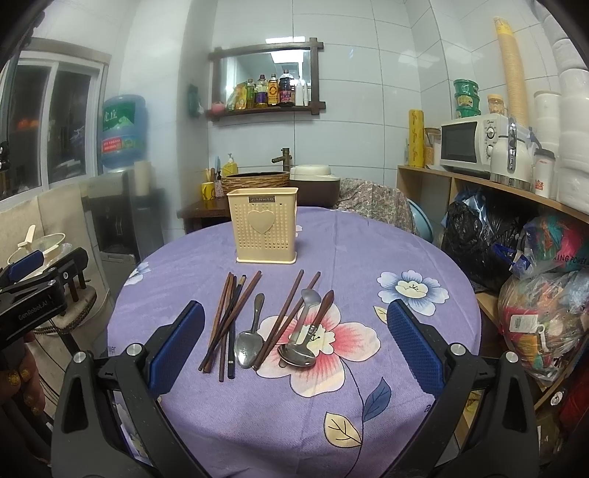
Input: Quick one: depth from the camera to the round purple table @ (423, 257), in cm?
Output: 48.3cm
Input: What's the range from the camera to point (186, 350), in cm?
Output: 8.3cm
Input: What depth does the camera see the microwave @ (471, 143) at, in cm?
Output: 68.5cm
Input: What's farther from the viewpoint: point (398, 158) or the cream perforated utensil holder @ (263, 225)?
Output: Point (398, 158)
